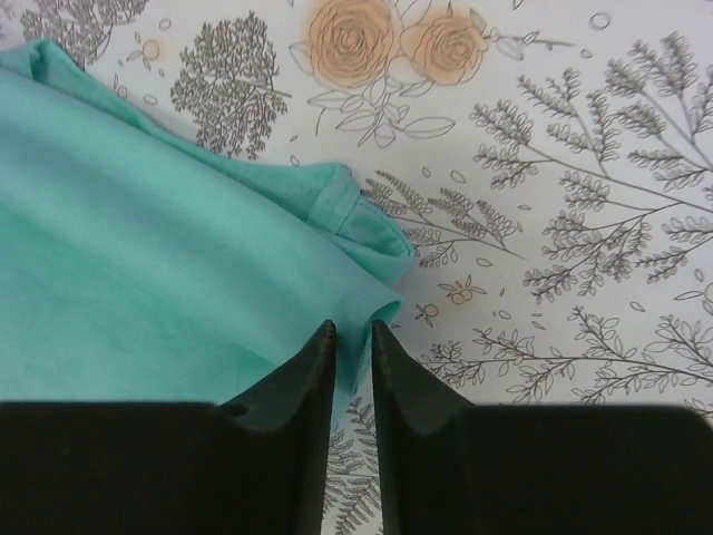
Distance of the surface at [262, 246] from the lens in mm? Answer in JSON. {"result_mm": 170}
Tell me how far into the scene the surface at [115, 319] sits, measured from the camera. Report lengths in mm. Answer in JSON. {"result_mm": 203}
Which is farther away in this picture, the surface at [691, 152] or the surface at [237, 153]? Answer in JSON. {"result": "surface at [237, 153]"}
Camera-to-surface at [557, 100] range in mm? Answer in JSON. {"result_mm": 167}
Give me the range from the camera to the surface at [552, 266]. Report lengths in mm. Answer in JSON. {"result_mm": 176}
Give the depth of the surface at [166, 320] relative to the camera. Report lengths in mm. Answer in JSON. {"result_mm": 198}
